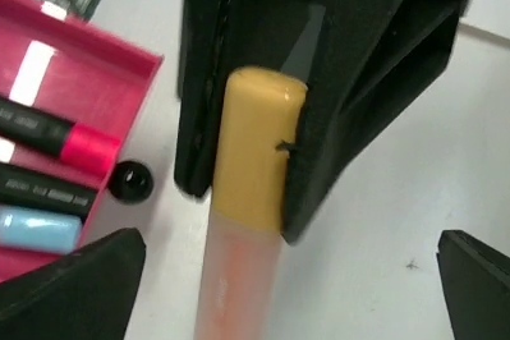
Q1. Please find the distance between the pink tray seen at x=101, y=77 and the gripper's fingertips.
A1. roughly 25.4 centimeters

